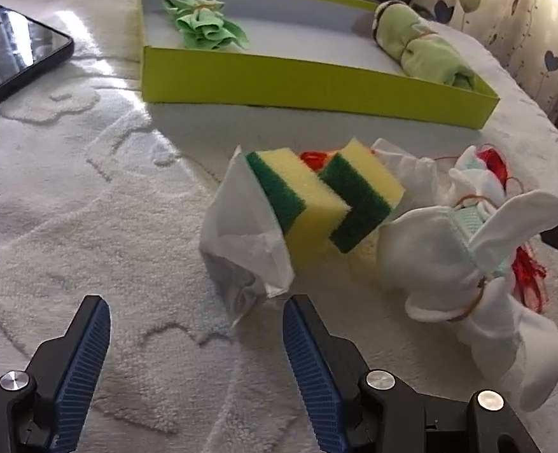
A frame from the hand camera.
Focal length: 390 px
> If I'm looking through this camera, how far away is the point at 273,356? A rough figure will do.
Somewhere near 14 centimeters.
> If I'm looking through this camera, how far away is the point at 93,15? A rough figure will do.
Somewhere near 25 centimeters.
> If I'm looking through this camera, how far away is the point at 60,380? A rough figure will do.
Somewhere near 7 centimeters.
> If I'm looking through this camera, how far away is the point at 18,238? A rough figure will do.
Somewhere near 13 centimeters.
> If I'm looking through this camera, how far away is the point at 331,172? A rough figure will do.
Somewhere near 16 centimeters.
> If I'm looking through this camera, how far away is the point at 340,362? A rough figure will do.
Somewhere near 9 centimeters.
